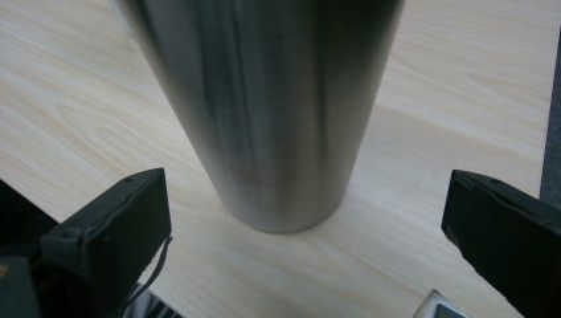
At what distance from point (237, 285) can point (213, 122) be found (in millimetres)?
102

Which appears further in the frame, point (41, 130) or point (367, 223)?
point (41, 130)

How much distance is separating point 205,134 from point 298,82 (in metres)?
0.044

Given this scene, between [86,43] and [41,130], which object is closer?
[41,130]

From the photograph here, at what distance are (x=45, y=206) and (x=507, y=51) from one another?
1.244ft

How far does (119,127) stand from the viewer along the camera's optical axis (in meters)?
0.224

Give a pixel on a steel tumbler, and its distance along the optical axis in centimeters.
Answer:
[265, 111], 9.1 centimeters

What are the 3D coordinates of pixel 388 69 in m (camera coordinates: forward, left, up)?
(0.242, -0.092, 0.076)

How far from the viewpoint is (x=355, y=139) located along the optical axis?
12.5cm

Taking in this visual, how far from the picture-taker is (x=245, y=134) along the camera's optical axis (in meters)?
0.100

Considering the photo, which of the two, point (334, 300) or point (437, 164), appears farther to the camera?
point (437, 164)

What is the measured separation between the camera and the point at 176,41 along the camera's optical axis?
76 millimetres

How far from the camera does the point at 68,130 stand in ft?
0.738

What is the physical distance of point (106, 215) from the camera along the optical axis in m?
0.062

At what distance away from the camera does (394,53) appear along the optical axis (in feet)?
0.829

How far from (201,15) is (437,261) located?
17.0 cm

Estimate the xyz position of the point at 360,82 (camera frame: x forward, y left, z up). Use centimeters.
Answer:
(9.5, -2.7, 2.5)

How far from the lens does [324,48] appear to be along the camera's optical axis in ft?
0.249
